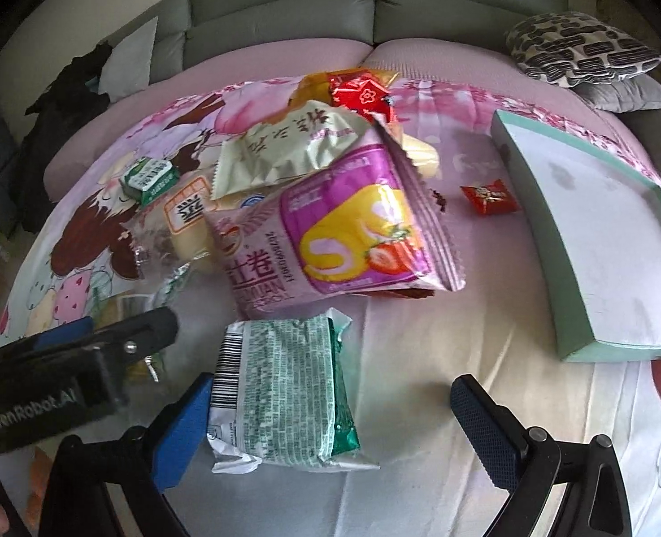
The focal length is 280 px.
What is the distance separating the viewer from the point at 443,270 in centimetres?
9.0

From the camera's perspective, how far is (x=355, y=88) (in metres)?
0.17

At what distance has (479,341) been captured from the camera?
11.5 centimetres

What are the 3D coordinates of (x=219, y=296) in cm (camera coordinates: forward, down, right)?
(14.5, 1.5, -6.2)

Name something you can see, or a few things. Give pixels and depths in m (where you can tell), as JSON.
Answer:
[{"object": "teal box", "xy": [598, 256]}, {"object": "green packet", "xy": [284, 389], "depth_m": 0.091}, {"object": "red candy", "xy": [490, 196], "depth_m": 0.150}]

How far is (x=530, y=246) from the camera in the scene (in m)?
0.14

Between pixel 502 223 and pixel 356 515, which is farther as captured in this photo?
pixel 502 223

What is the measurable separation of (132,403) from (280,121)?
181 millimetres

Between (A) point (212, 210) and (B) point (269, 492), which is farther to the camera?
(A) point (212, 210)

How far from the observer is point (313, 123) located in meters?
0.13

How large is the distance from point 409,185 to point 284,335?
71mm

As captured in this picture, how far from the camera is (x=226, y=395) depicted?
0.09 m

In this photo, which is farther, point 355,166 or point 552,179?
point 552,179

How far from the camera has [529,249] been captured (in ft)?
0.46

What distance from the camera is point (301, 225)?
0.09 metres

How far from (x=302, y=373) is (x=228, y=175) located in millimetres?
110

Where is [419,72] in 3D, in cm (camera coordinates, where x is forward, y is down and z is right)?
(36.7, -33.9, 14.9)

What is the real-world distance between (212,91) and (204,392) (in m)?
0.50
